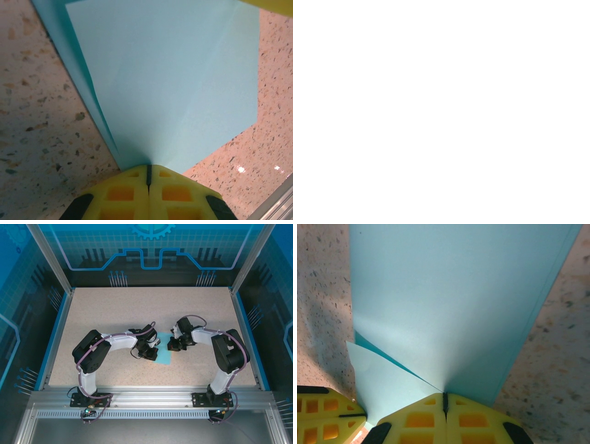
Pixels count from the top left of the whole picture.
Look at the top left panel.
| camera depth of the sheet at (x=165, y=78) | 8.0cm |
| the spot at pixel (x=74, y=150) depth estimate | 7.2cm |
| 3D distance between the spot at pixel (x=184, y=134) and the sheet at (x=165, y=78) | 3.5cm |
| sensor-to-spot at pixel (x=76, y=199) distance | 6.0cm |
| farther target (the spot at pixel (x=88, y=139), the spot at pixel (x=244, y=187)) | the spot at pixel (x=244, y=187) |
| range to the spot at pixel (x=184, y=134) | 9.8cm |
